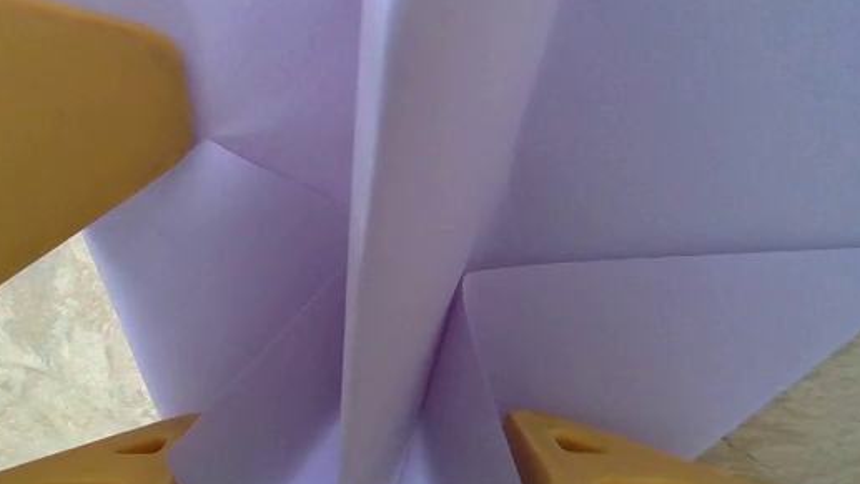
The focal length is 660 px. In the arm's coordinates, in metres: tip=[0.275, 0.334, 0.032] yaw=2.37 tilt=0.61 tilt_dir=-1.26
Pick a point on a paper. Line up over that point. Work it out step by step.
Paper: pixel (566, 47)
Spot straight below the gripper: (361, 441)
Offset right in the picture ≈ 0.022 m
Offset up in the picture ≈ 0.055 m
Picture right, in the arm's axes = (cos(yaw), sin(yaw)) = (cos(2.37), sin(2.37)) = (-0.717, 0.697)
Picture up, in the arm's axes = (-sin(yaw), cos(yaw)) = (-0.697, -0.717)
Move = offset right × picture right + offset up × picture up = 0.022 × (-0.717, 0.697) + 0.055 × (-0.697, -0.717) = (-0.054, -0.024) m
Goal = tip + move = (0.275, 0.334) + (-0.054, -0.024) = (0.221, 0.310) m
Length of the move = √((-0.054)² + (-0.024)²) = 0.059 m
Lined up before the move (within 0.02 m)? 0.059 ≥ 0.02, so no
